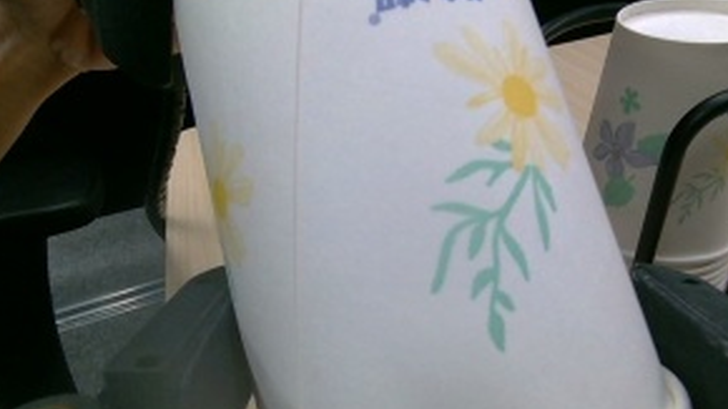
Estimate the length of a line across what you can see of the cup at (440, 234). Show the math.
True size ≈ 4.6 cm
Edges: (226, 273), (602, 205)
Apparent size = sqrt((602 - 226)^2 + (273 - 205)^2) = 382 px
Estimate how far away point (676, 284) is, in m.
0.08
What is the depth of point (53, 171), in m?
0.39
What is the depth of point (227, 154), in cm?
6.5
